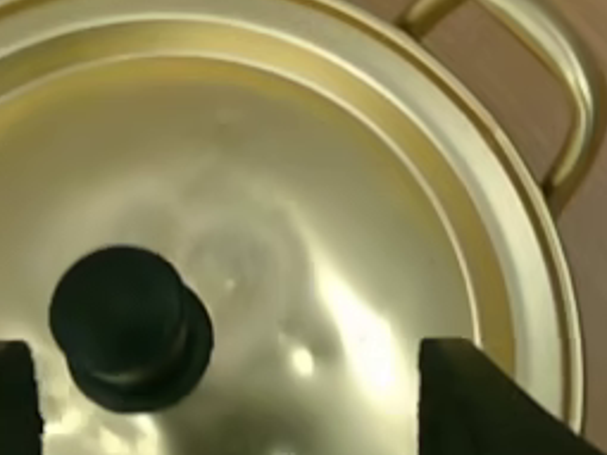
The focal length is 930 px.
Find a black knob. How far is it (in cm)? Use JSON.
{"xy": [132, 327], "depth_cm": 15.8}
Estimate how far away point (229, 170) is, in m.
0.198
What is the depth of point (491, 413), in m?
0.095
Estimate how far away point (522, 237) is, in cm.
19.0
